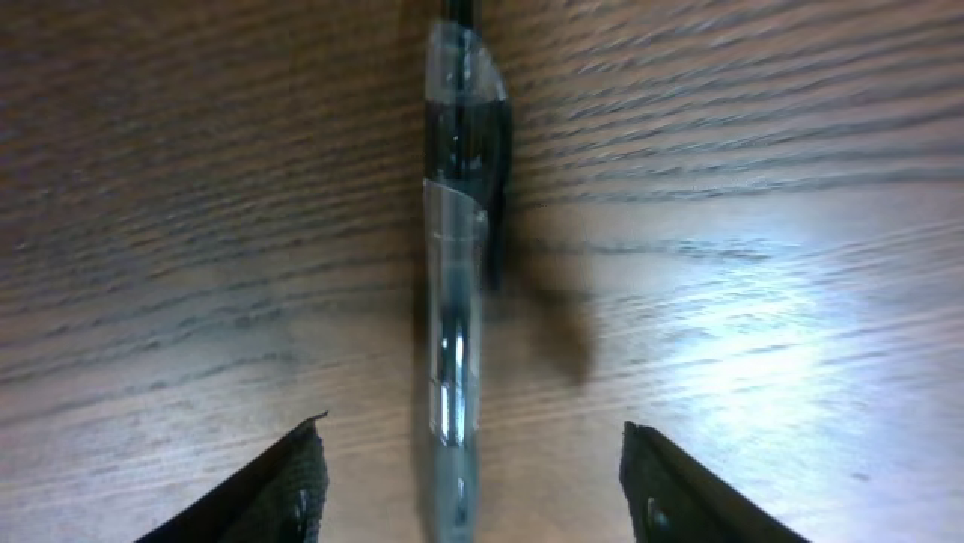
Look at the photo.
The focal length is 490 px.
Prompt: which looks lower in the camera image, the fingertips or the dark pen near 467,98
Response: the fingertips

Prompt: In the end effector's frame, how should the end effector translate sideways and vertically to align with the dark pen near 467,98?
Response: 0.002 metres to the left and 0.063 metres up

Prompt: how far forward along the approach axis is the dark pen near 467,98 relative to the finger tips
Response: 0.016 metres

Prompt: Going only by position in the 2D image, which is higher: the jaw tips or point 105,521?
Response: the jaw tips

